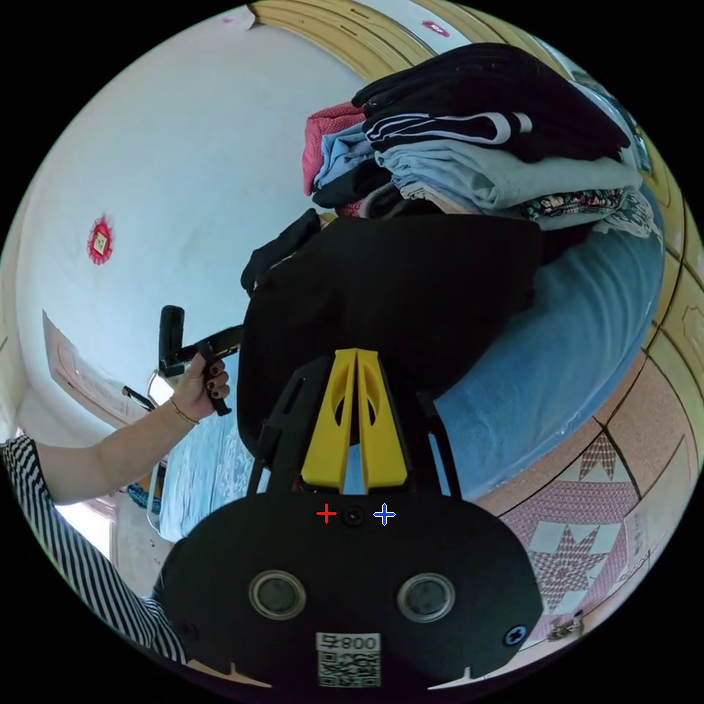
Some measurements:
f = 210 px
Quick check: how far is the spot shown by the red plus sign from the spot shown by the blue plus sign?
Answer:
1.5 cm.
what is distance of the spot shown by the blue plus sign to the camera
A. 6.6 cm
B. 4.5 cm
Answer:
B
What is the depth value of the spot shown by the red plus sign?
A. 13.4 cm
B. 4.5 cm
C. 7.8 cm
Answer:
B
